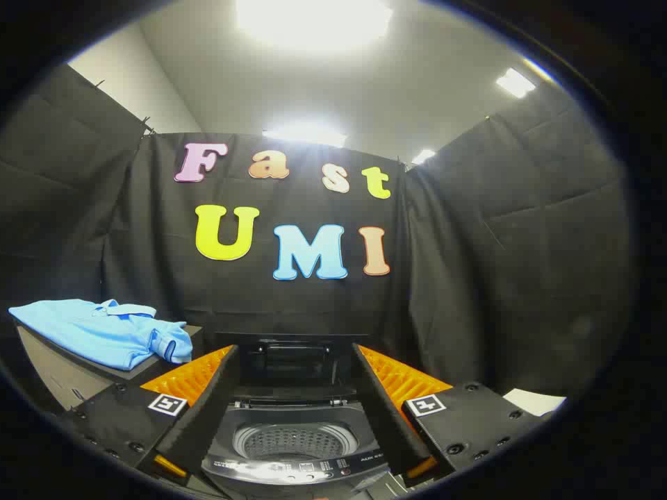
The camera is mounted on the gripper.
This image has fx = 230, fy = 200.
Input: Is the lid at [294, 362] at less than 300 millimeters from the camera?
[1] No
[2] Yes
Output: [1]
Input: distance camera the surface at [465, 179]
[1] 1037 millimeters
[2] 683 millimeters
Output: [1]
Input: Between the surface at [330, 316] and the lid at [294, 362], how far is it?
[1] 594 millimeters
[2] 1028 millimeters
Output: [1]
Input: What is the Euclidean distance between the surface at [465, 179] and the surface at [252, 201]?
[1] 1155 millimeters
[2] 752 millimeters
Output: [1]
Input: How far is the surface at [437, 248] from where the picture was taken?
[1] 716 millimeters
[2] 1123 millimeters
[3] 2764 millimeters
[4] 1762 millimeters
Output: [2]
